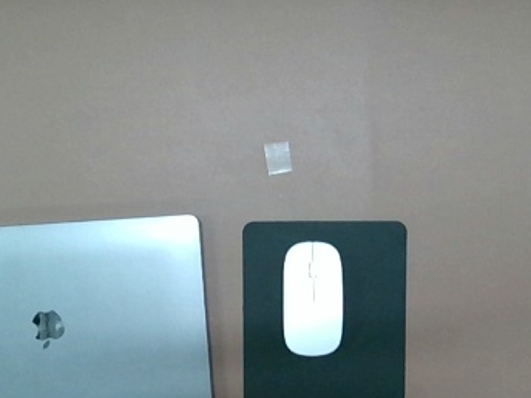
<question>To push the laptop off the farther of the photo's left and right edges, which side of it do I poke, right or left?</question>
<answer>left</answer>
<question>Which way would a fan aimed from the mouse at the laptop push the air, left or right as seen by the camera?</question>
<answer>left</answer>
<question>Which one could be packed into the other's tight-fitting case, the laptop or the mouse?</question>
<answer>the mouse</answer>
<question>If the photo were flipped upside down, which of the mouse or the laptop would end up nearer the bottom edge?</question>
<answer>the mouse</answer>
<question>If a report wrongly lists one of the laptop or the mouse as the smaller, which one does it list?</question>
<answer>the laptop</answer>
